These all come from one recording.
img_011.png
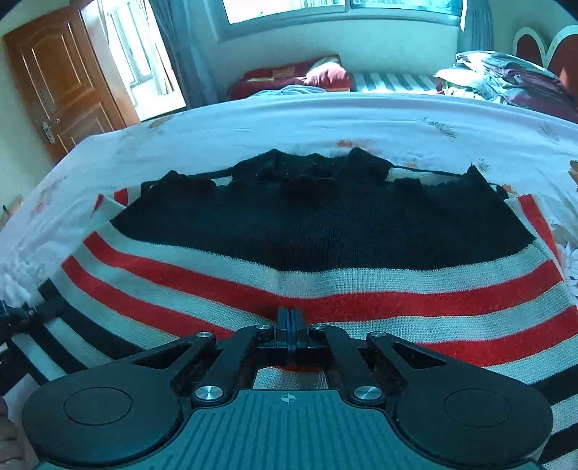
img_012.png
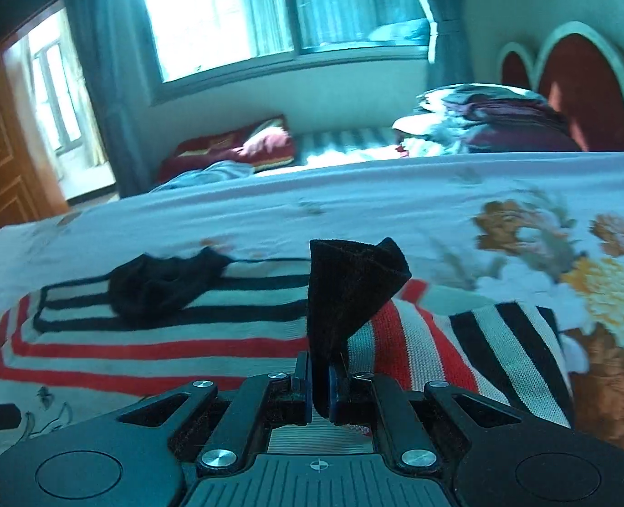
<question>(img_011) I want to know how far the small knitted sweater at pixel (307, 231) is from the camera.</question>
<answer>19.5 centimeters.</answer>
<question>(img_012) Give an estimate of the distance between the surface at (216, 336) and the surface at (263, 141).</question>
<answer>127.4 centimeters.</answer>
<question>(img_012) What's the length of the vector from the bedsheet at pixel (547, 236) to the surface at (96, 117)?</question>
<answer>213.5 centimeters.</answer>
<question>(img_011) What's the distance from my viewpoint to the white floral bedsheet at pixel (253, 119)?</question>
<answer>37.1 centimeters.</answer>
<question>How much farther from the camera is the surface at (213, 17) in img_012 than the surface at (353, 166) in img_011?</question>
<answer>133.0 centimeters.</answer>
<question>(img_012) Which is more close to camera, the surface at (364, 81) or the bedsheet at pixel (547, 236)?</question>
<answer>The bedsheet at pixel (547, 236).</answer>
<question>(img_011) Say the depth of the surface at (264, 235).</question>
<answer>19.8 centimeters.</answer>
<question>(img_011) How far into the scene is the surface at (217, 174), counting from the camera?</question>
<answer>28.0 centimeters.</answer>
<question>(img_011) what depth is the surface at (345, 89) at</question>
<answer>111.2 centimeters.</answer>
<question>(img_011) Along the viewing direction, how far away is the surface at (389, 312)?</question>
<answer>14.1 centimeters.</answer>
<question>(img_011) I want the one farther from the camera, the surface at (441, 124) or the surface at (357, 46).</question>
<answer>The surface at (357, 46).</answer>
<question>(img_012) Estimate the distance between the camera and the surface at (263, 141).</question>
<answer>140.8 centimeters.</answer>
